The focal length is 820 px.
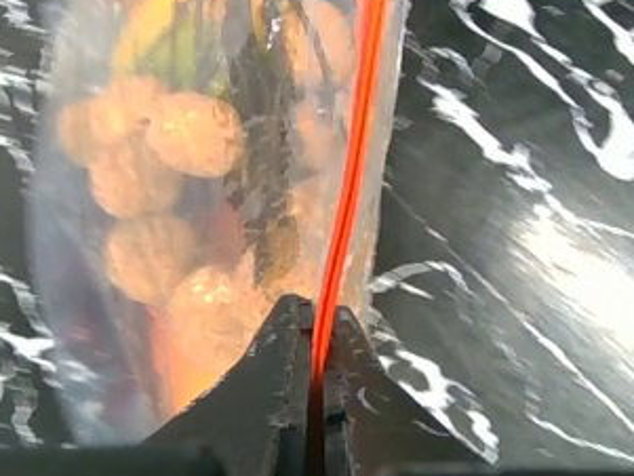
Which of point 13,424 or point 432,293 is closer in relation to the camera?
point 432,293

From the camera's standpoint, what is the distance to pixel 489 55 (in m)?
0.337

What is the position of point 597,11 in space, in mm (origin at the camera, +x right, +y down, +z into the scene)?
(114, -92, 329)

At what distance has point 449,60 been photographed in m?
0.340

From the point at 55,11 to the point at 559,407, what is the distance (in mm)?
280

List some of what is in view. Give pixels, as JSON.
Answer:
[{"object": "zip-top bag", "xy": [213, 119]}]

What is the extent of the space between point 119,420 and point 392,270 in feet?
0.448

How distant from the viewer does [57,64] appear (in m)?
0.372

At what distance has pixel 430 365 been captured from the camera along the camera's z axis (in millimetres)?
338

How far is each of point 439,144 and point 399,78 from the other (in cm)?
3.2

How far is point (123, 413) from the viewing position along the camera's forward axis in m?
0.362

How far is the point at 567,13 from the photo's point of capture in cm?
33.1

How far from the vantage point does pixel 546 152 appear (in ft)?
1.088

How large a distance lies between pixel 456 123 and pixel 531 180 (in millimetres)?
39

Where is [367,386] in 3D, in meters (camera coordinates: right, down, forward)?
(0.006, 0.019, 0.105)

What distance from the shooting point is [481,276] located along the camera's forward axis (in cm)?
33.5
